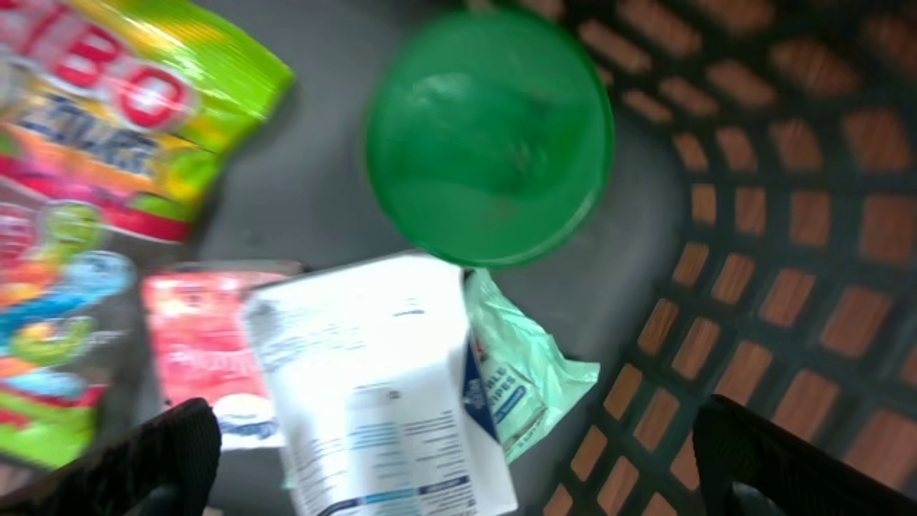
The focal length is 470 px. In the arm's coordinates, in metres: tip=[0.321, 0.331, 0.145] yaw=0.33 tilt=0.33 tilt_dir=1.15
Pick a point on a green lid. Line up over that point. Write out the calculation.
Green lid: pixel (492, 134)
Where the gripper would land: (397, 278)
Gap right in the image ≈ 0.017 m
Gap up in the image ≈ 0.059 m
Image right, in the arm's axes = (cos(yaw), sin(yaw)) = (cos(0.33), sin(0.33)) = (0.946, 0.324)
Image up, in the arm's axes = (-sin(yaw), cos(yaw)) = (-0.324, 0.946)
Move = gap right × image right + gap up × image up = 0.017 × (0.946, 0.324) + 0.059 × (-0.324, 0.946) = (-0.003, 0.061) m
Goal = tip + move = (0.321, 0.331) + (-0.003, 0.061) = (0.318, 0.392) m
Distance to move = √((-0.003)² + 0.061²) = 0.061 m
Lined up before moving (within 0.02 m)? 0.061 ≥ 0.02, so no
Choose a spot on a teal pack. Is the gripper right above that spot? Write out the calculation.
Teal pack: pixel (536, 381)
Where the gripper would land: (397, 278)
Gap right in the image ≈ 0.057 m
Gap up in the image ≈ -0.043 m
Image right, in the arm's axes = (cos(yaw), sin(yaw)) = (cos(0.33), sin(0.33)) = (0.946, 0.324)
Image up, in the arm's axes = (-sin(yaw), cos(yaw)) = (-0.324, 0.946)
Move = gap right × image right + gap up × image up = 0.057 × (0.946, 0.324) + (-0.043) × (-0.324, 0.946) = (0.068, -0.022) m
Goal = tip + move = (0.321, 0.331) + (0.068, -0.022) = (0.389, 0.309) m
Distance to move = √(0.068² + (-0.022)²) = 0.071 m
Lined up (within 0.02 m)? 0.071 ≥ 0.02, so no
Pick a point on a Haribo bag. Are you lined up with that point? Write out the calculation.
Haribo bag: pixel (141, 85)
Where the gripper would land: (397, 278)
Gap right in the image ≈ -0.085 m
Gap up in the image ≈ 0.075 m
Image right, in the arm's axes = (cos(yaw), sin(yaw)) = (cos(0.33), sin(0.33)) = (0.946, 0.324)
Image up, in the arm's axes = (-sin(yaw), cos(yaw)) = (-0.324, 0.946)
Move = gap right × image right + gap up × image up = -0.085 × (0.946, 0.324) + 0.075 × (-0.324, 0.946) = (-0.105, 0.043) m
Goal = tip + move = (0.321, 0.331) + (-0.105, 0.043) = (0.216, 0.374) m
Distance to move = √((-0.105)² + 0.043²) = 0.113 m
Lined up (within 0.02 m)? 0.113 ≥ 0.02, so no
